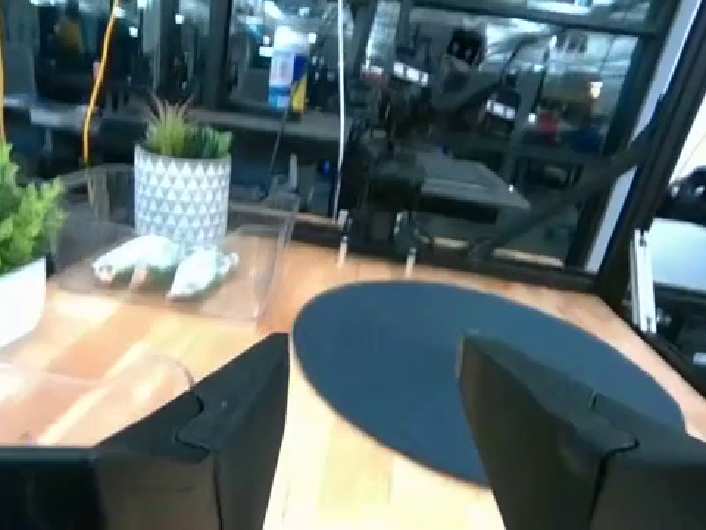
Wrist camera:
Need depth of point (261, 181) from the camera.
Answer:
1117 mm
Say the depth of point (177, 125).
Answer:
634 mm
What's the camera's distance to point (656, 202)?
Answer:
734 mm
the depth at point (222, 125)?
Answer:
1067 mm
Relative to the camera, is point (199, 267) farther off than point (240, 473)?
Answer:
yes
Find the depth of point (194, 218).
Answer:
651 mm
